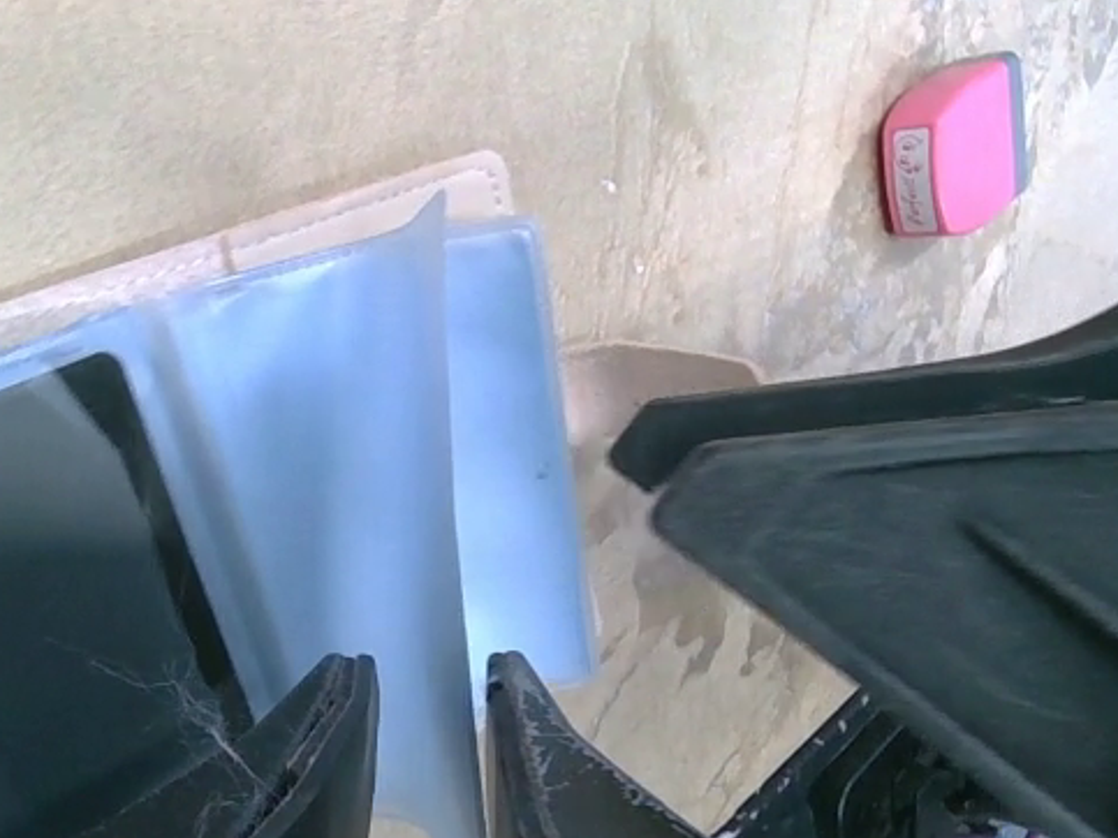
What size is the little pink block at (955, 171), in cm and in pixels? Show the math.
Physical span: about 4.8 cm
Edges: (948, 65), (960, 233)
Apparent span = sqrt((960 - 948)^2 + (233 - 65)^2) = 168 px
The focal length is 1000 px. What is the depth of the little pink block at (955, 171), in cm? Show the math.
Distance = focal length * physical span / apparent span = 1000 * 4.8 / 168 = 28.6 cm
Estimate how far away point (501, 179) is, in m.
0.183
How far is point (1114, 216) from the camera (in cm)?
43.1
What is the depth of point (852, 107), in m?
0.270
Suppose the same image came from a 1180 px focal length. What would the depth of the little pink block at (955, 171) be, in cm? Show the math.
Distance = focal length * physical span / apparent span = 1180 * 4.8 / 168 = 33.7 cm
